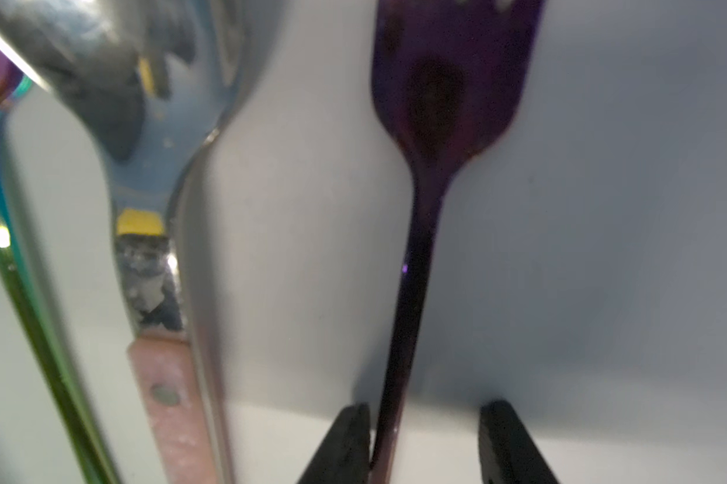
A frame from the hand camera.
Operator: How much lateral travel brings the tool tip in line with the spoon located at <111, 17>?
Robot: Left 4.3cm.
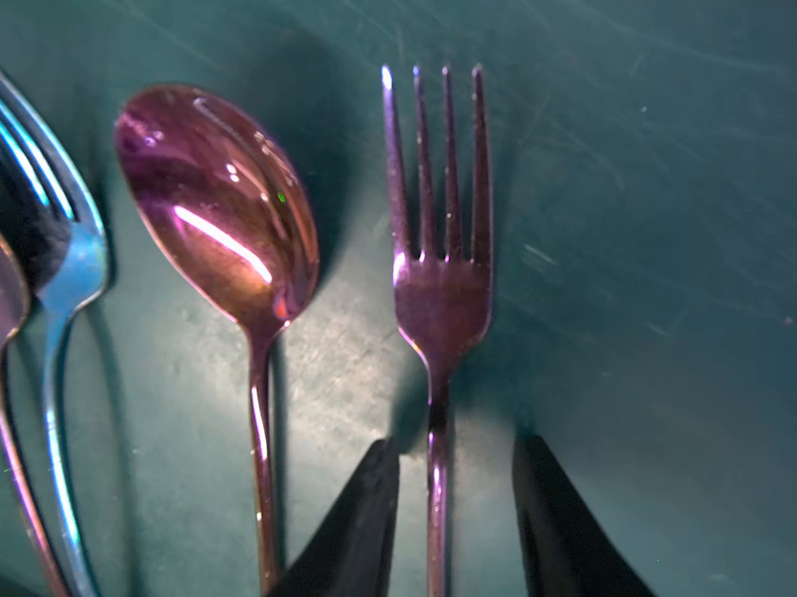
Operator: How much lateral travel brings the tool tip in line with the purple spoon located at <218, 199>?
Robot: Left 4.7cm.
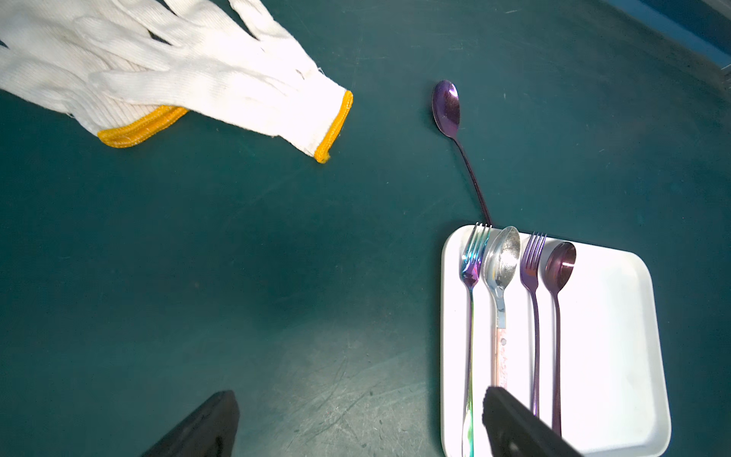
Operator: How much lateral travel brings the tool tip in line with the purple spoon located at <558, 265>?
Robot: Right 21.3cm.
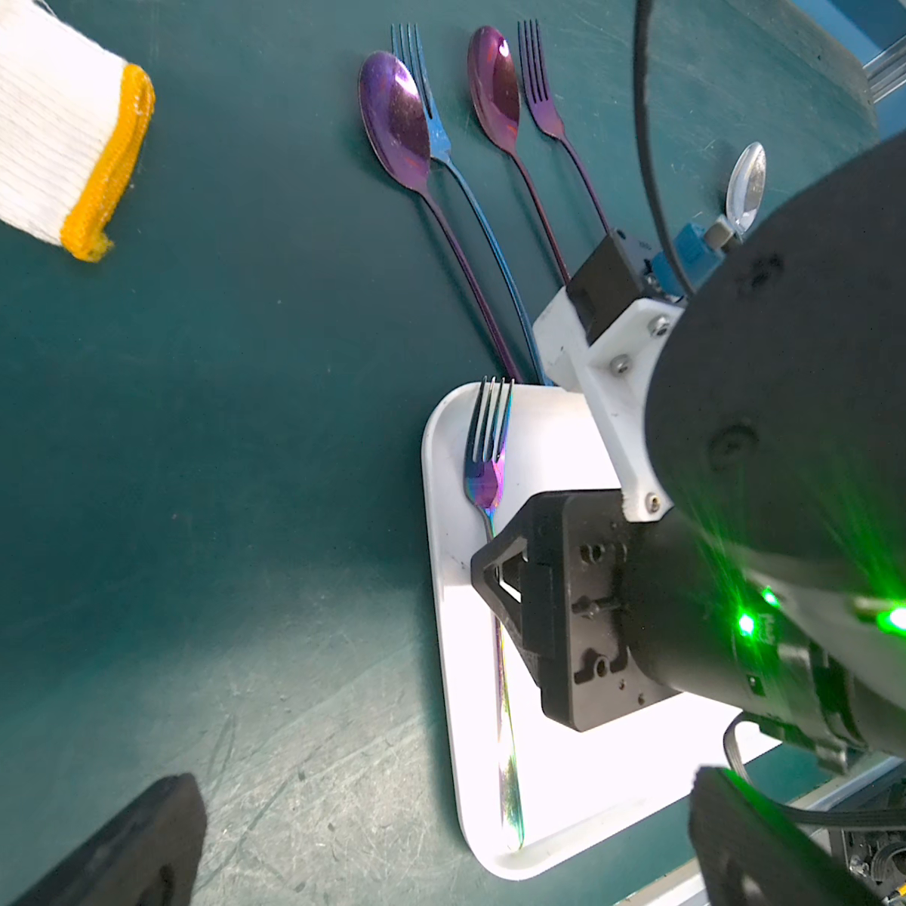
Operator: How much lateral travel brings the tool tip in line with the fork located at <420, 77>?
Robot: Left 1.6cm.
